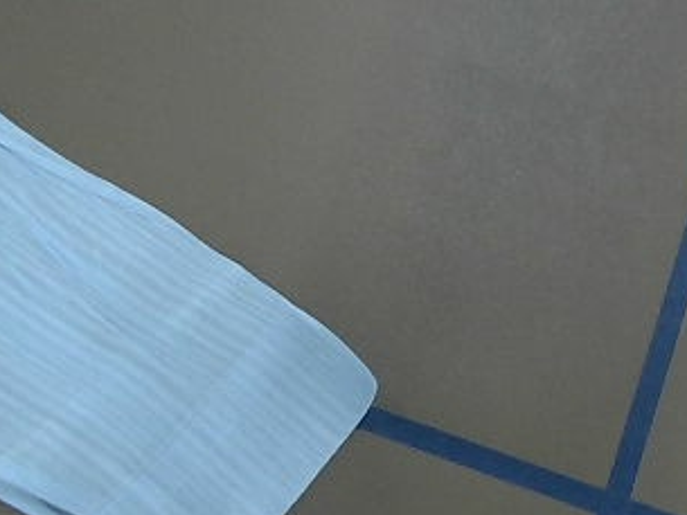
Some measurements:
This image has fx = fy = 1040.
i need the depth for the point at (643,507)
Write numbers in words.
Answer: Thirty-nine centimetres
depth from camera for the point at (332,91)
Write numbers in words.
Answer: Forty-four centimetres
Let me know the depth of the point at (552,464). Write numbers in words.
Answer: Thirty-nine centimetres
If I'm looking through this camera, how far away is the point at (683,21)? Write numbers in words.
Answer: Forty-five centimetres
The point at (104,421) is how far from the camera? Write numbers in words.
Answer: Thirty-nine centimetres
